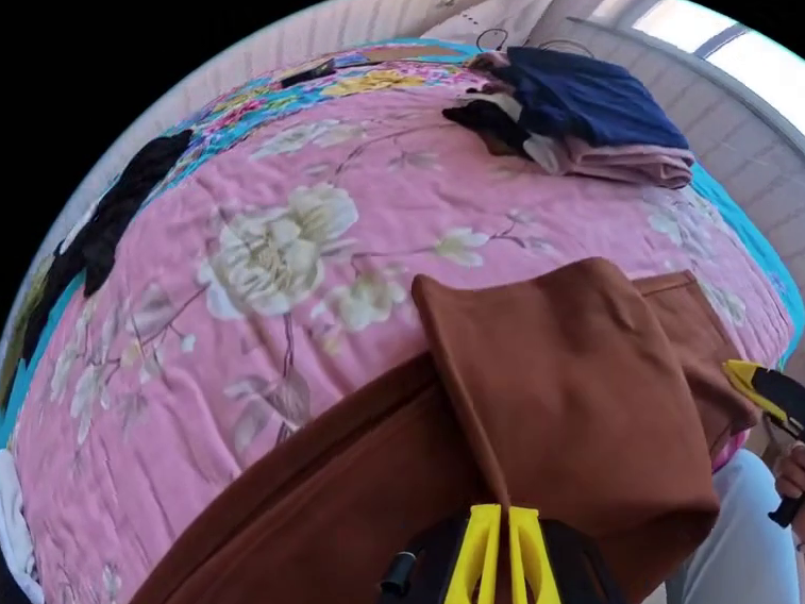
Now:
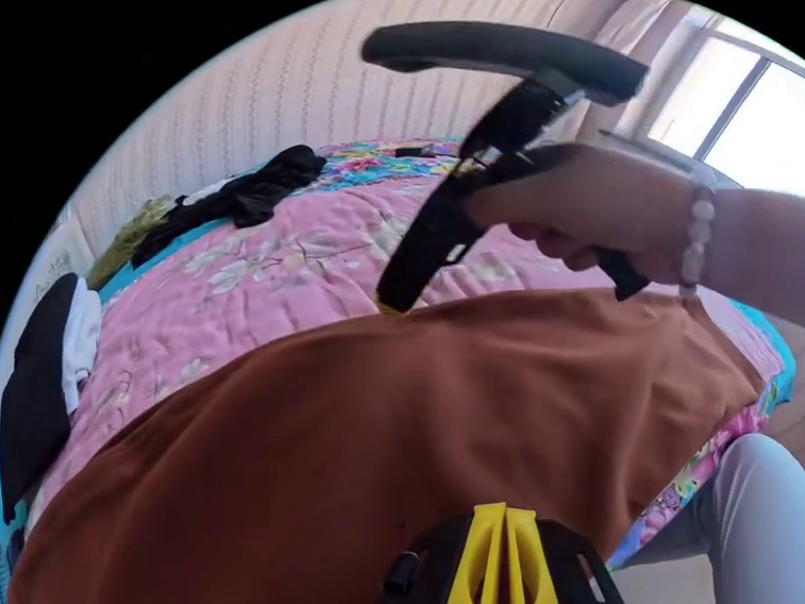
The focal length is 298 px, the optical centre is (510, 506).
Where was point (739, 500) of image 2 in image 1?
[697, 558]
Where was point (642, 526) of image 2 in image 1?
out of view
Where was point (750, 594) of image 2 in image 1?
out of view
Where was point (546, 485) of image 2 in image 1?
out of view
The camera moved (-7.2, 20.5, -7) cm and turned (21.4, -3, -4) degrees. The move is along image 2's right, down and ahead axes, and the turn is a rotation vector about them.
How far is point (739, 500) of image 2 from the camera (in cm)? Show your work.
Same point in image 1: (697, 558)
Lens distortion: too large to triangulate
Depth by eye ~ 34.1 cm
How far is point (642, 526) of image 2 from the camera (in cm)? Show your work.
Same point in image 1: out of view, so can't triangulate
Depth by eye ~ 31.3 cm
